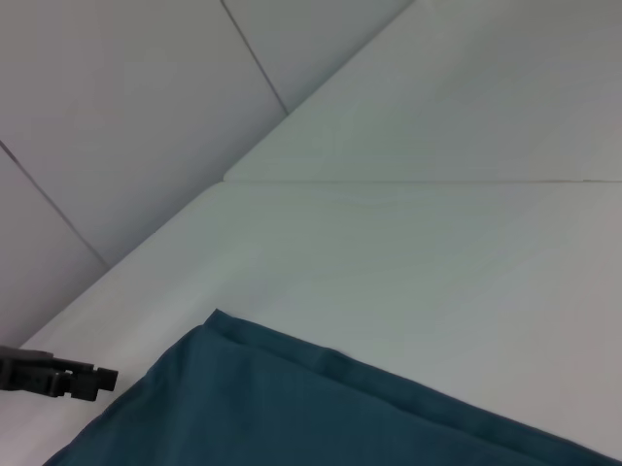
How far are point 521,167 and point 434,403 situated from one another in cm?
24.9

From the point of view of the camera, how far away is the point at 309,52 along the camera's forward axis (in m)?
1.038

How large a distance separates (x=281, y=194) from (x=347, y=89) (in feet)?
0.933

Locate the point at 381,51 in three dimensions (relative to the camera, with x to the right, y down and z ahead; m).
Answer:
(0.110, -0.313, 1.006)

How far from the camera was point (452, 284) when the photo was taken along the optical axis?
0.439m

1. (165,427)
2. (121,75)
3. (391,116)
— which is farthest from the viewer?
(121,75)

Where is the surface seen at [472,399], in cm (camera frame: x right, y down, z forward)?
(9.2, 9.7, 34.9)

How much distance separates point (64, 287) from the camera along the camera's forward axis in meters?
0.876

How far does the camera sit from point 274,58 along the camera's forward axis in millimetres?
1002

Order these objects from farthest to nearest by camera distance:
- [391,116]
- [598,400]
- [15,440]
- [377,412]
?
[391,116] → [15,440] → [377,412] → [598,400]

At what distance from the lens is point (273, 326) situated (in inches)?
20.31

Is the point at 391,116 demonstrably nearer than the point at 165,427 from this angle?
No

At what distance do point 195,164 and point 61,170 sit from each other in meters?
0.202

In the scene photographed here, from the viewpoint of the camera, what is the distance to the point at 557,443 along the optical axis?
300 mm

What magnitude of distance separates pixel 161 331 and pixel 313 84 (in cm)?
59.5

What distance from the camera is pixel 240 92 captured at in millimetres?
979

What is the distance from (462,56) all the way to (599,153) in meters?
0.368

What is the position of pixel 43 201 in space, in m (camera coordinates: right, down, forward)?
(-0.386, -0.049, 0.840)

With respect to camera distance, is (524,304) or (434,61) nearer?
(524,304)

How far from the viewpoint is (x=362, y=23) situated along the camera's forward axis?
109.0 centimetres

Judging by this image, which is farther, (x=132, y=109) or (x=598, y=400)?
(x=132, y=109)

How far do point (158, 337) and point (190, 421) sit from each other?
0.535ft

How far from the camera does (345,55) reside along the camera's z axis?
42.59 inches
